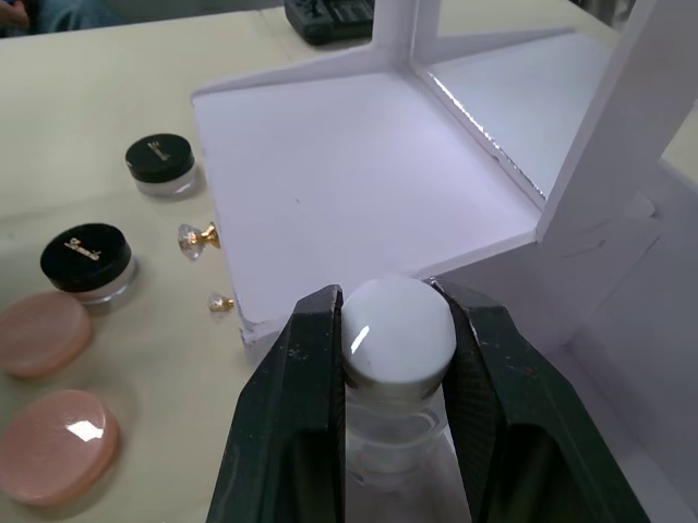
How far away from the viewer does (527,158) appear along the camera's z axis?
185mm

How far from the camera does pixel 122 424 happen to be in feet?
0.760

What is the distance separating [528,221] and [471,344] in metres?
0.106

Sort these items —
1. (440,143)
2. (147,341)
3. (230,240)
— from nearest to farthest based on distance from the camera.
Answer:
(230,240) < (440,143) < (147,341)

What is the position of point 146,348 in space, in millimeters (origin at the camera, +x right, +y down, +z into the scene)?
(-125, 55, 262)

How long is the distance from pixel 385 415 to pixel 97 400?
0.677 ft

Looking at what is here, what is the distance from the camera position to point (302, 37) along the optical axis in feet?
1.787

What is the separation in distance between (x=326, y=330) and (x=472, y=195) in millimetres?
122

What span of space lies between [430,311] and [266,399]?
3.6 cm

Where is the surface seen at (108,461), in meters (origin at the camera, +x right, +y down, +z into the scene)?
(-0.124, 0.104, 0.217)

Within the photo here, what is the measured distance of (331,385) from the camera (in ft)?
0.212

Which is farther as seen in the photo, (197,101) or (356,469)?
(197,101)

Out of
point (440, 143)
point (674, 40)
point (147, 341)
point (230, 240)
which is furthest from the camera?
point (147, 341)

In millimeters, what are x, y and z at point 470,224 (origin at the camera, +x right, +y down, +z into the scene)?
(46, -13, 165)

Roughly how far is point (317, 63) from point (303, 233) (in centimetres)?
12.5

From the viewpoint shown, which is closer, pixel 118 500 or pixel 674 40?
pixel 674 40

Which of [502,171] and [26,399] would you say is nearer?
[502,171]

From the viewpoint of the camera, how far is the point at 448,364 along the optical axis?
78mm

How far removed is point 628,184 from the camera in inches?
5.44

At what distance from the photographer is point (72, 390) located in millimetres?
231

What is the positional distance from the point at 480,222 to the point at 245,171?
0.101 metres

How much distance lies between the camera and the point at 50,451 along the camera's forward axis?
21.3 cm

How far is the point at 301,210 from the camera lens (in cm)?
17.1
